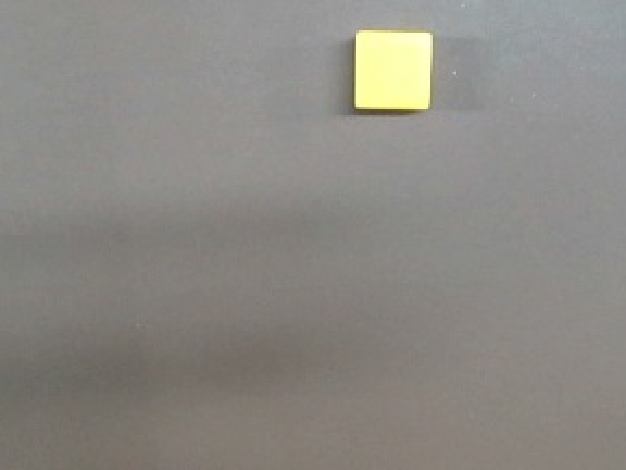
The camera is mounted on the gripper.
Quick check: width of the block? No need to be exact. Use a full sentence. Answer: The width of the block is 5 cm.
